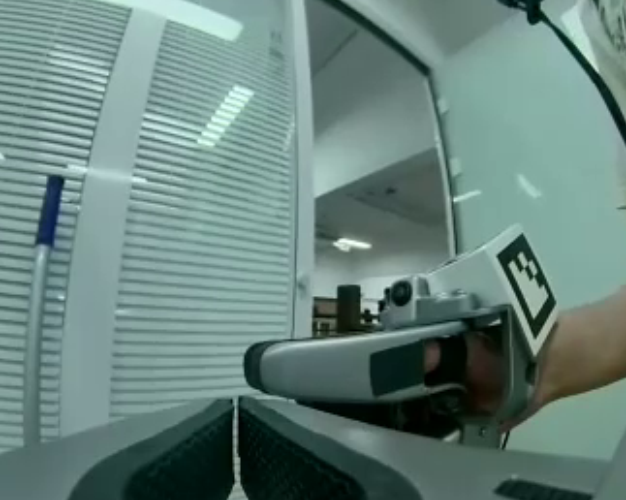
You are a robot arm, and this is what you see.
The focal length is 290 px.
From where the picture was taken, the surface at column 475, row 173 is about 1.35 m away.
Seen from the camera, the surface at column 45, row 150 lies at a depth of 0.37 m.
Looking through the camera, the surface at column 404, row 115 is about 2.28 m away.
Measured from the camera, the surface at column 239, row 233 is 0.62 m away.
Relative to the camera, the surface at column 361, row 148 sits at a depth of 2.62 m.
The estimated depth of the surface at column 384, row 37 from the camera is 1.29 m.
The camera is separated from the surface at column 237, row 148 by 0.65 m.
